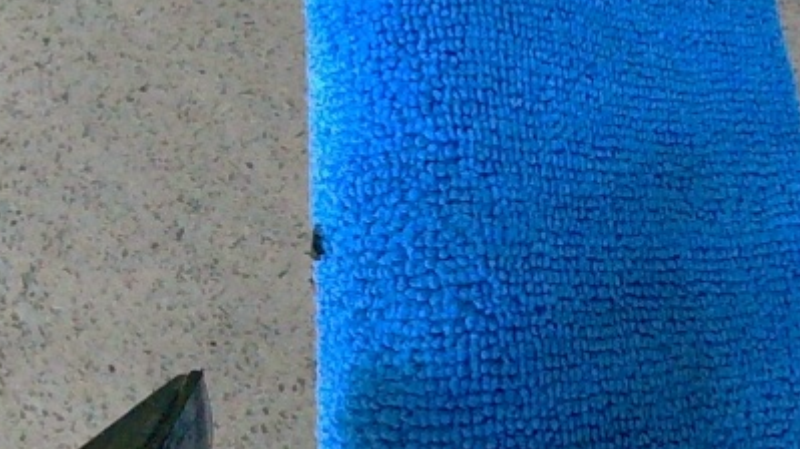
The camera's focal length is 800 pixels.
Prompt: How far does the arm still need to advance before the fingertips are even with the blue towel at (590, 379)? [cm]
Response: Estimated 1.3 centimetres.

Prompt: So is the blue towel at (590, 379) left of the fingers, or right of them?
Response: That's right.

